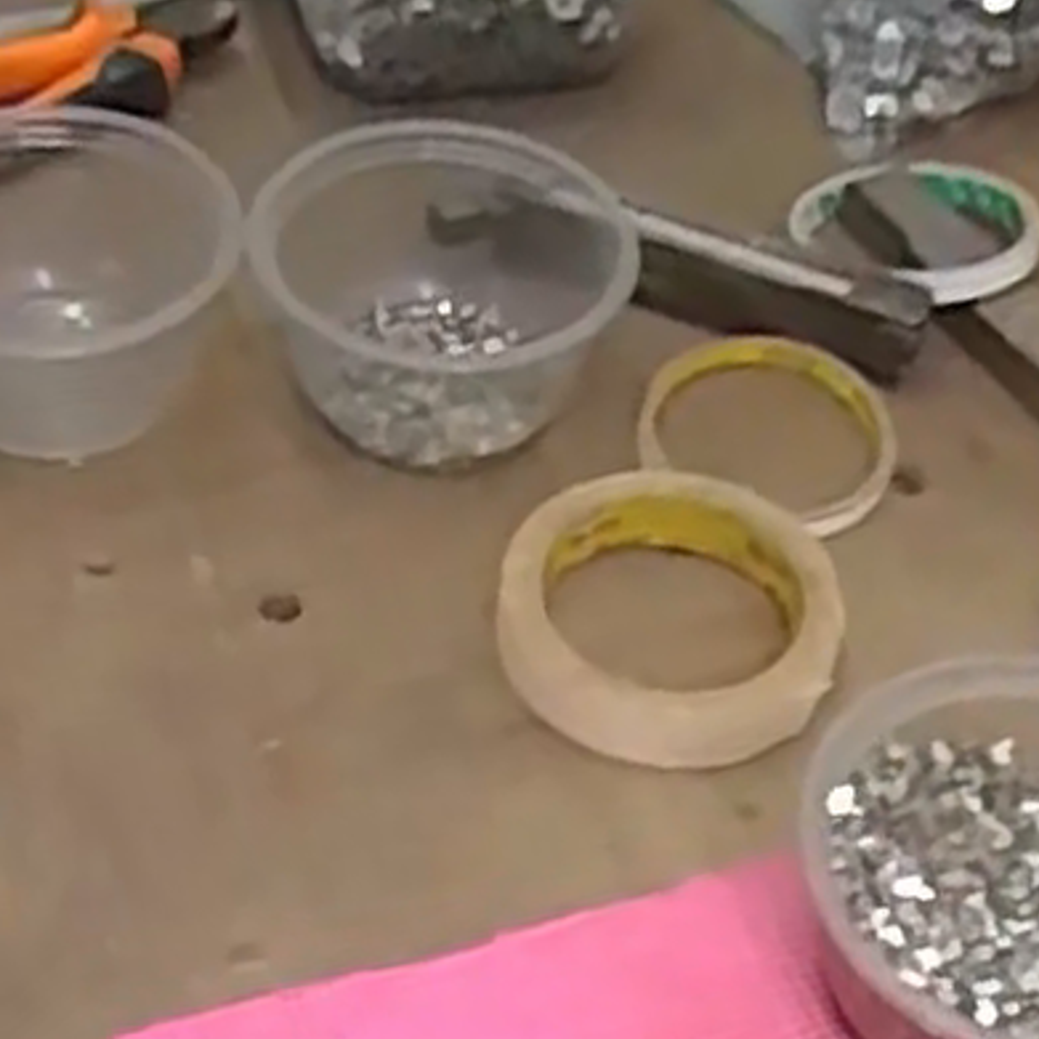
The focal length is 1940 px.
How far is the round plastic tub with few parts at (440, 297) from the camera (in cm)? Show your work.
Edges: (247, 265), (639, 265)
Real span: about 12.5 cm
Span in the image = 639 - 247 = 392 px
Depth = focal length * real span / span in the image = 1940 * 12.5 / 392 = 61.9 cm
